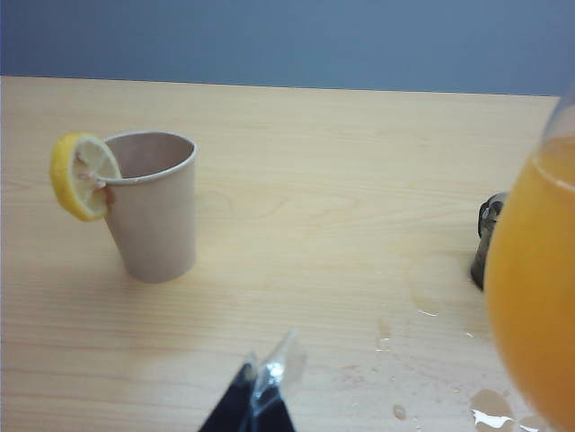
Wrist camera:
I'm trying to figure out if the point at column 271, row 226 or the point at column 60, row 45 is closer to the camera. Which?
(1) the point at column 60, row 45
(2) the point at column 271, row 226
(2)
